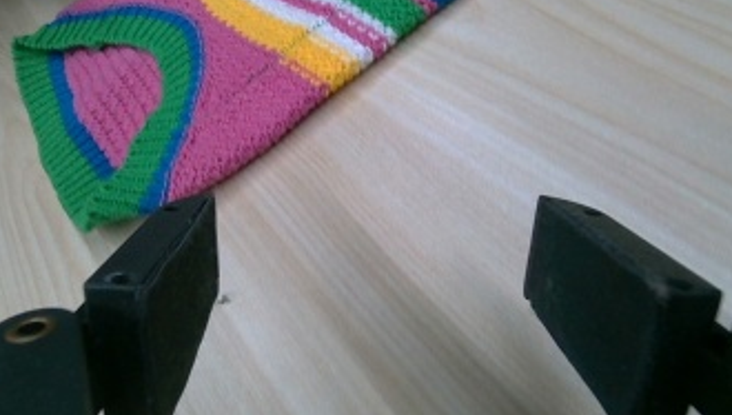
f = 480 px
Input: Which of these is closer to the viewer: pixel (52, 214) or pixel (89, 9)? Format: JSON
Output: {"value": "pixel (52, 214)"}
Input: Which of these is closer to the viewer: pixel (265, 18) or pixel (185, 413)? Format: JSON
Output: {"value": "pixel (185, 413)"}
Input: Which of these is closer to the viewer: pixel (442, 298) or pixel (591, 269)? Format: JSON
Output: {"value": "pixel (591, 269)"}
Input: Depth of pixel (347, 23) from the viewer? (in centimetres) Format: JSON
Output: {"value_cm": 17.6}
Input: distance from pixel (52, 214) to pixel (89, 9)? (in centimetres) Format: JSON
Output: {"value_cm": 11.3}
